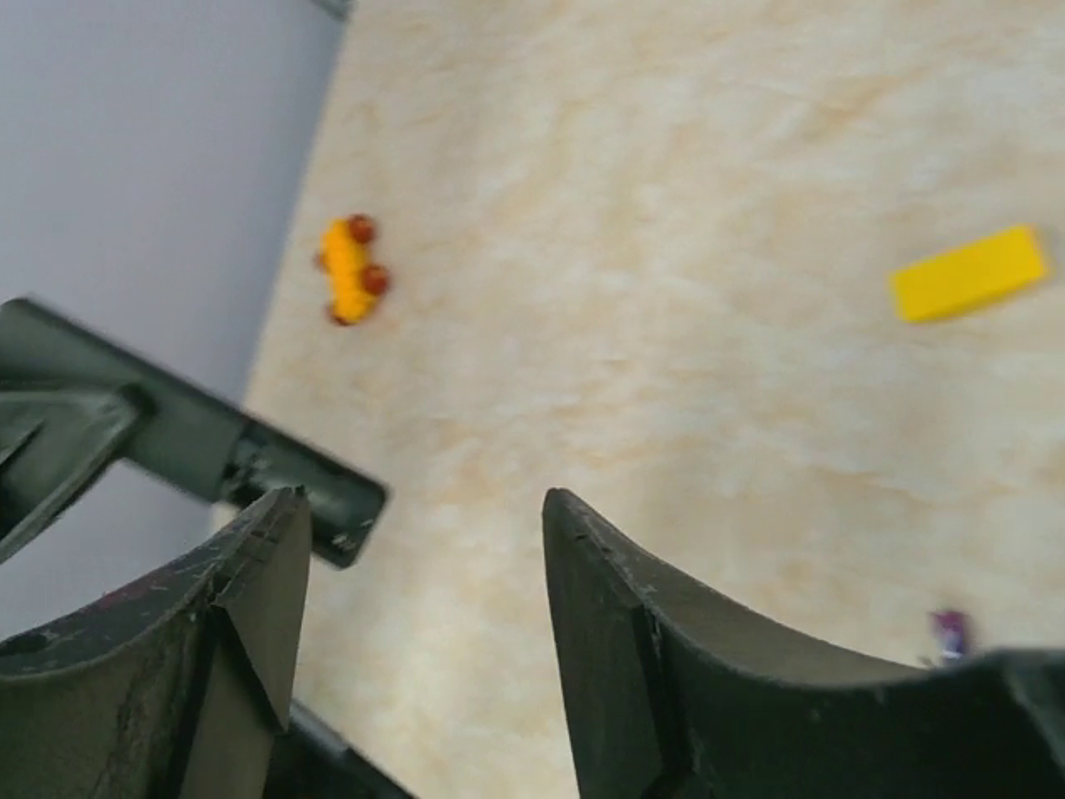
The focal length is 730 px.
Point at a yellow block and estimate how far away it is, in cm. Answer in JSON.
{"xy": [950, 283], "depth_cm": 31.1}
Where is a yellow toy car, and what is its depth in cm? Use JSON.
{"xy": [359, 278], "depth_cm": 62.5}
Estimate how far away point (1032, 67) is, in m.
0.321
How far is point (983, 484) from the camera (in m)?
0.298
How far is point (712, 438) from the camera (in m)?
0.389
